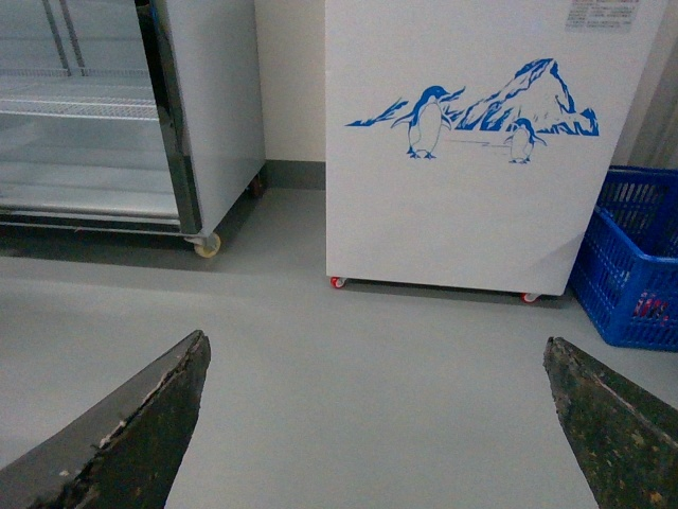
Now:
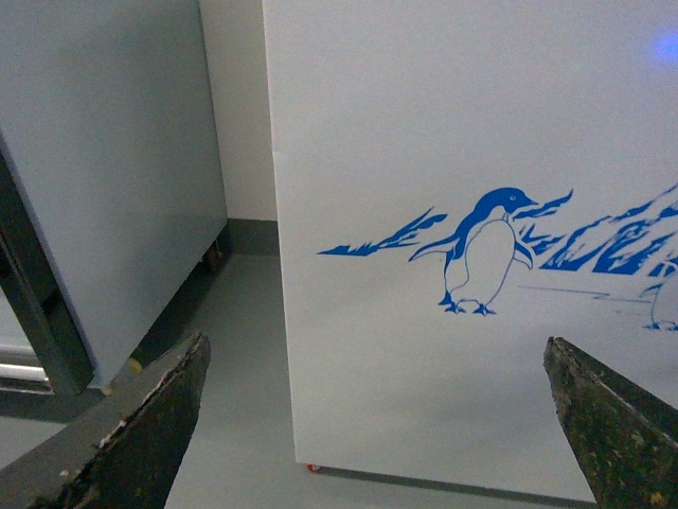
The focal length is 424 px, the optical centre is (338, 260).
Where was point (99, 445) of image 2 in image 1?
on the gripper
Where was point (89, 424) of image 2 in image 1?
on the gripper
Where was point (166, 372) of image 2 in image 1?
on the gripper
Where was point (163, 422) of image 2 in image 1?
on the gripper
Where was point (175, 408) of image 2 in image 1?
on the gripper
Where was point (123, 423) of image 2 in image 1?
on the gripper
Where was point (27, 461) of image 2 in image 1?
on the gripper
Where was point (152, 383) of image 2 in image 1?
on the gripper
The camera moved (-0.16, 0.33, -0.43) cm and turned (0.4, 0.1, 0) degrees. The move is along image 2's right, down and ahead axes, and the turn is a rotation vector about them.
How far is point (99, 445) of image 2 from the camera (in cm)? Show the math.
Same point in image 1: it moves with the camera, so can't triangulate
Estimated depth ≈ 6.3 cm
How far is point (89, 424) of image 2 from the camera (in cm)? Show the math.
Same point in image 1: it moves with the camera, so can't triangulate
Estimated depth ≈ 6.8 cm
